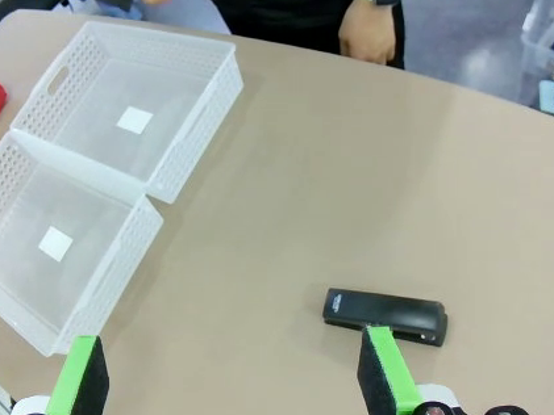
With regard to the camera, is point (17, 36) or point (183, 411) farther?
point (17, 36)

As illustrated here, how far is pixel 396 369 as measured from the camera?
0.112 m

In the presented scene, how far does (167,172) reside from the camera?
0.540 metres

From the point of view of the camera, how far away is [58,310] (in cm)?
55.2

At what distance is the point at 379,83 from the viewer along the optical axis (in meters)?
0.578

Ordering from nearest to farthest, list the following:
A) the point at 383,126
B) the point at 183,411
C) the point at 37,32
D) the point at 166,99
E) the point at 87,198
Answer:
the point at 183,411 → the point at 383,126 → the point at 87,198 → the point at 166,99 → the point at 37,32

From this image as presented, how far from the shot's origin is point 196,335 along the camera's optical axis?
1.639 feet

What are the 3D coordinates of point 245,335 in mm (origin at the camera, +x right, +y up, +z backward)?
(-32, -134, -488)

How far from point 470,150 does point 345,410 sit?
1.020 feet

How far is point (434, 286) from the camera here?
0.462m

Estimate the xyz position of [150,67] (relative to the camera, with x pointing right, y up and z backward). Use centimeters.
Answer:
(-18.9, 21.4, -68.9)

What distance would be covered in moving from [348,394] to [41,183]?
51.7 cm

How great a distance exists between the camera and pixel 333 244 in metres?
0.507

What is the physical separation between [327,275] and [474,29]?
161.2cm

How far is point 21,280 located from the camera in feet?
1.921

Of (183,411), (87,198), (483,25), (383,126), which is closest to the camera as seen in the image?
(183,411)

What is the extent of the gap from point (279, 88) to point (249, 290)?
0.268 meters

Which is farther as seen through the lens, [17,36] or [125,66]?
[17,36]

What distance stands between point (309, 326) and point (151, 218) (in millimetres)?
219

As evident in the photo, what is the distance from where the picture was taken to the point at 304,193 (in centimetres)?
54.1

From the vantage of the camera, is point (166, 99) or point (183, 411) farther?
point (166, 99)

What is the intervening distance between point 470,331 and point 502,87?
1422 millimetres

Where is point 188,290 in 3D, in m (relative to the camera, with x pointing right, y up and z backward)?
(-0.098, -0.094, -0.524)
